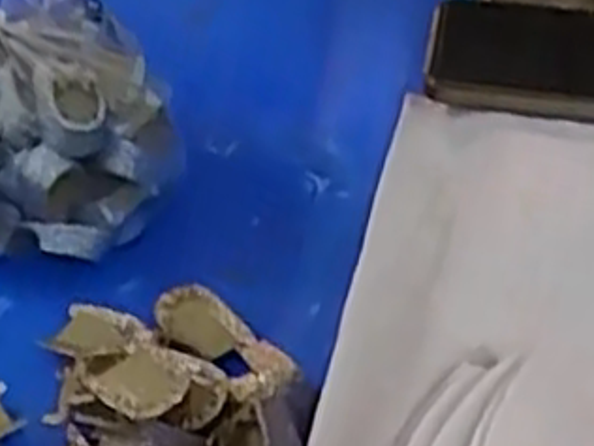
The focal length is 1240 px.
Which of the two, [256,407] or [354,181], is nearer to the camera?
[256,407]

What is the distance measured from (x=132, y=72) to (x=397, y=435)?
0.505 metres

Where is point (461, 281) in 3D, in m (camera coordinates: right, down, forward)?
(0.056, 0.020, 0.422)

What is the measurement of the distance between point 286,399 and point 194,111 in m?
0.348

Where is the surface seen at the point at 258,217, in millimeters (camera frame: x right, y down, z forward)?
(-27, -4, 876)

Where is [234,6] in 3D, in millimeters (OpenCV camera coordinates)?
(-47, -161, 919)

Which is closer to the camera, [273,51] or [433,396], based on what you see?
[433,396]

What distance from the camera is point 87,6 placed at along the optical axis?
85.7cm

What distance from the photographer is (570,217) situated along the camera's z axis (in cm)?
46.0

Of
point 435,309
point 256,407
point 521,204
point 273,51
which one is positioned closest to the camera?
point 435,309

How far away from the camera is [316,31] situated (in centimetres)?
86.8

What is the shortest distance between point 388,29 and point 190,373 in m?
0.280

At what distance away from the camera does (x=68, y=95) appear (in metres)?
0.773

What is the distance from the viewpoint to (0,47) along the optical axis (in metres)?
0.792

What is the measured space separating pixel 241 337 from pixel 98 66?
0.212 meters

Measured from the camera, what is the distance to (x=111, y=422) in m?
0.620

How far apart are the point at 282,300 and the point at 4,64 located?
0.231 metres

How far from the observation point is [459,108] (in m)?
0.506

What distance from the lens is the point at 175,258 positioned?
32.15 inches

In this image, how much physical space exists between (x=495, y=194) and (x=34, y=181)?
0.386 m

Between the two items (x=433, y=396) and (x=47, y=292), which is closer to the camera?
(x=433, y=396)

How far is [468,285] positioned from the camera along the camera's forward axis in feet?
1.379

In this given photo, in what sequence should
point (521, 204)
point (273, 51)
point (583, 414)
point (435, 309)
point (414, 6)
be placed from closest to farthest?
point (583, 414) → point (435, 309) → point (521, 204) → point (414, 6) → point (273, 51)
